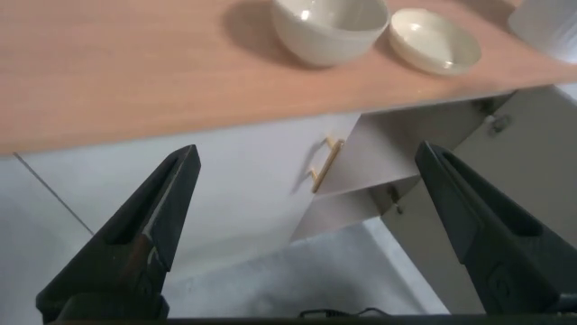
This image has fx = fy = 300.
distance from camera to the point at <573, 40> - 47.6 centimetres
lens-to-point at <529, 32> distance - 50.7 centimetres
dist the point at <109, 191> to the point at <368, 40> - 33.7 centimetres
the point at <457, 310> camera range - 83.1 centimetres
